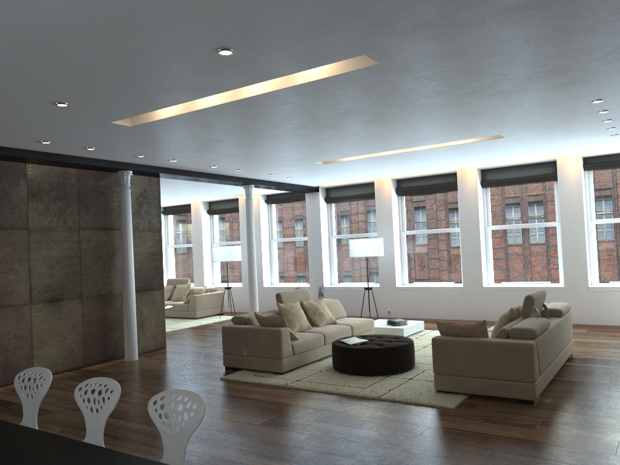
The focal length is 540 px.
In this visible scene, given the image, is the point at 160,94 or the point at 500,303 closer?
the point at 160,94

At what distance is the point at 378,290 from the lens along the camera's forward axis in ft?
38.5

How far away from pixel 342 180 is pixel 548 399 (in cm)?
704

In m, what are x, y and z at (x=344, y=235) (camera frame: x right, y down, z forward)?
(0.80, 0.06, 12.62)

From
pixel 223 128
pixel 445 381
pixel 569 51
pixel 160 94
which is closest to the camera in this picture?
pixel 569 51

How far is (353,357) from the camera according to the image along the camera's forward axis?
6.47 meters

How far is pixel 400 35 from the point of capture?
3651mm

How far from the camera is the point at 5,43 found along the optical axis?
11.4 ft

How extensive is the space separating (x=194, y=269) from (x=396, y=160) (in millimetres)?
7762

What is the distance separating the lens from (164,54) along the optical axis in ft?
12.5

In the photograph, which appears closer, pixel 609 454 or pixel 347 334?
pixel 609 454

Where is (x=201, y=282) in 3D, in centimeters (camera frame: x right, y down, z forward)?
(-295, 136, 1467)

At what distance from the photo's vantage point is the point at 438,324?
5670 millimetres

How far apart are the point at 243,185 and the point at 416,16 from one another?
7599 millimetres

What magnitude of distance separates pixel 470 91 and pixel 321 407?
3.39m

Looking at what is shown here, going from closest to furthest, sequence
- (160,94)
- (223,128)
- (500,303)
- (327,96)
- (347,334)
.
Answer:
1. (160,94)
2. (327,96)
3. (223,128)
4. (347,334)
5. (500,303)

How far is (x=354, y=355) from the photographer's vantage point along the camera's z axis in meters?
6.46

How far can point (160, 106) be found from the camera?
5135mm

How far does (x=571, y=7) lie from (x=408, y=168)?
22.3 feet

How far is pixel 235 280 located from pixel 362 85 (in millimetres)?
10338

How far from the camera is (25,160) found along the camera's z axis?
6969 mm

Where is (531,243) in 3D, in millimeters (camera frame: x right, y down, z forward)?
(4255, 203, 10295)
